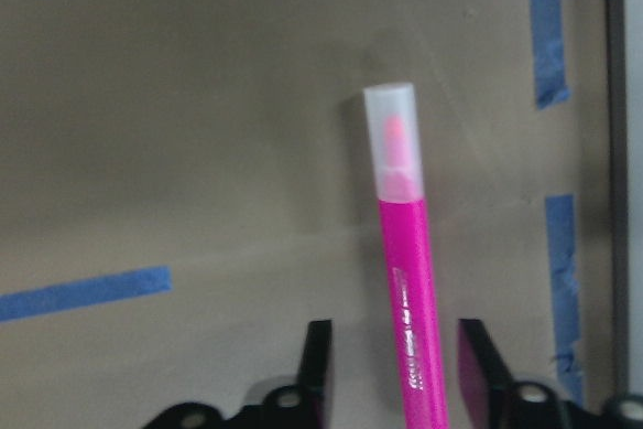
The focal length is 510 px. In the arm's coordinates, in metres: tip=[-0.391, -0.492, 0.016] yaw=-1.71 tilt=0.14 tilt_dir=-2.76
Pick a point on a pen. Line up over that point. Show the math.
Pen: pixel (390, 104)
Going straight down, the gripper lands at: (384, 306)
Error right in the image ≈ 0.002 m
Error up in the image ≈ 0.075 m
Image right, in the arm's axes = (cos(yaw), sin(yaw)) = (cos(-1.71), sin(-1.71)) = (-0.139, -0.990)
Image up, in the arm's axes = (-sin(yaw), cos(yaw)) = (0.990, -0.139)
Move = error right × image right + error up × image up = 0.002 × (-0.139, -0.990) + 0.075 × (0.990, -0.139) = (0.074, -0.012) m
Goal = tip + move = (-0.391, -0.492) + (0.074, -0.012) = (-0.317, -0.504) m
Distance to move = √(0.074² + (-0.012)²) = 0.075 m
Already lined up (within 0.02 m)? 0.075 ≥ 0.02, so no
